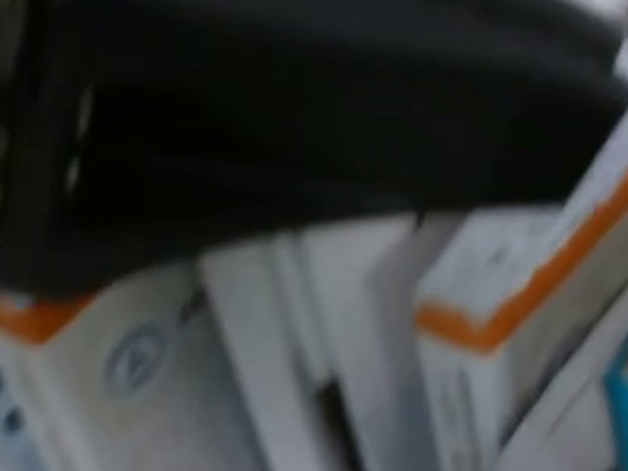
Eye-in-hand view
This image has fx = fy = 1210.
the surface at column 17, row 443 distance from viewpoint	0.23 meters
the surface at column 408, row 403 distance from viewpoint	0.20 meters
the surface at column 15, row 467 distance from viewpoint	0.24 meters
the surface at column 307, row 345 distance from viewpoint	0.19 meters
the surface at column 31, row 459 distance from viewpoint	0.24 meters
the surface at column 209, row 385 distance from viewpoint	0.22 meters
